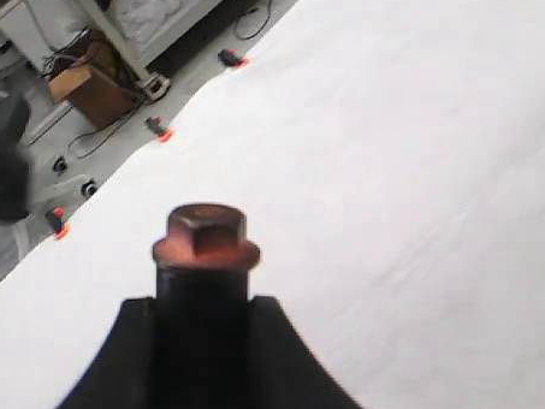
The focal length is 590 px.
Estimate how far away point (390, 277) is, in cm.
39.9
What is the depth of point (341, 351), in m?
0.38
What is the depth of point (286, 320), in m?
0.10
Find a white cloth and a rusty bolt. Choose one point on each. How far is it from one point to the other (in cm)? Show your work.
White cloth: pixel (390, 138), depth ≈ 48.5 cm
Rusty bolt: pixel (206, 238), depth ≈ 10.3 cm
Difference in the image plane ≈ 15.9 cm
Depth difference = 48.5 − 10.3 = 38.2 cm
Straight-line distance = √(difference in the image plane² + depth difference²) = √(15.9² + 38.2²) = 41.4 cm
